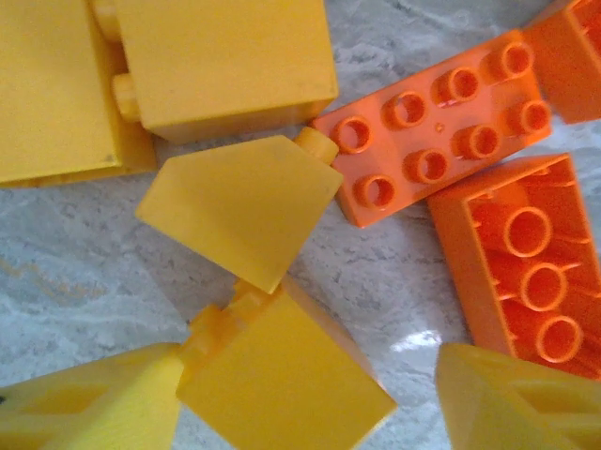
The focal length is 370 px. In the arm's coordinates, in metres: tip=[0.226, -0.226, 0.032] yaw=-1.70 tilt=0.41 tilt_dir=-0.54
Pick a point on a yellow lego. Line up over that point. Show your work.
Yellow lego: pixel (220, 67)
Where the gripper would land: (310, 363)
Error right in the picture ~ -0.021 m
Error up in the picture ~ 0.066 m
Picture right, in the arm's axes = (cos(yaw), sin(yaw)) = (cos(-1.70), sin(-1.70)) = (-0.129, -0.992)
Picture up, in the arm's axes = (-sin(yaw), cos(yaw)) = (0.992, -0.129)
Move = error right * picture right + error up * picture up = -0.021 * (-0.129, -0.992) + 0.066 * (0.992, -0.129) = (0.068, 0.012) m
Goal = tip + move = (0.226, -0.226) + (0.068, 0.012) = (0.294, -0.214) m
Distance to move = sqrt(0.068**2 + 0.012**2) = 0.069 m
Lined up before moving (within 0.02 m)? 0.069 >= 0.02, so no
